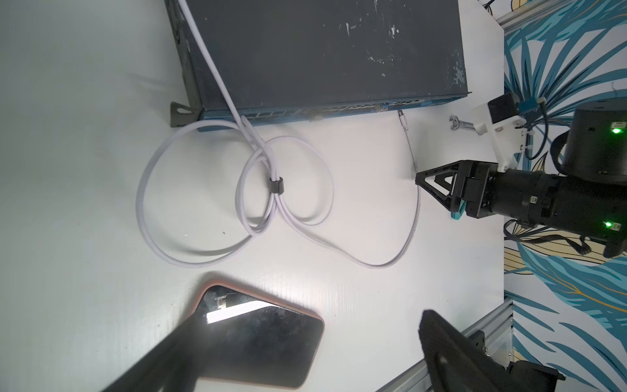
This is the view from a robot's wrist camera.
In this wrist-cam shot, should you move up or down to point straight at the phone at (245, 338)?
down
